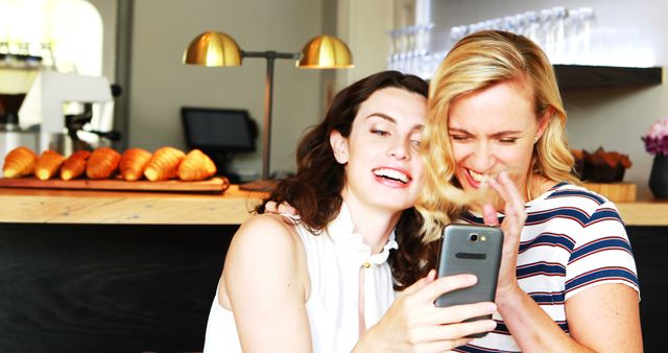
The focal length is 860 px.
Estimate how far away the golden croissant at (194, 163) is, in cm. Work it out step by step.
Edges: (177, 169), (216, 169)
True size ≈ 12.3 cm
Size in pixels = 216 − 177 = 39 px
Distance = focal length × true size / size in pixels = 860 × 12.3 / 39 = 271.2 cm
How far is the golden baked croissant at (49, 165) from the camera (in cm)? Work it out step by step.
Edges: (56, 151), (39, 179)
True size ≈ 9.8 cm
Size in pixels = √((56 − 39)² + (179 − 151)²) = 33 px
Distance = focal length × true size / size in pixels = 860 × 9.8 / 33 = 255.4 cm
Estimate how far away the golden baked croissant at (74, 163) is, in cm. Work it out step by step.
Edges: (60, 178), (90, 151)
True size ≈ 12.0 cm
Size in pixels = √((90 − 60)² + (178 − 151)²) = 40 px
Distance = focal length × true size / size in pixels = 860 × 12.0 / 40 = 258.0 cm
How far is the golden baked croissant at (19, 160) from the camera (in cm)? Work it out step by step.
Edges: (3, 162), (36, 162)
True size ≈ 10.0 cm
Size in pixels = 36 − 3 = 33 px
Distance = focal length × true size / size in pixels = 860 × 10.0 / 33 = 260.6 cm
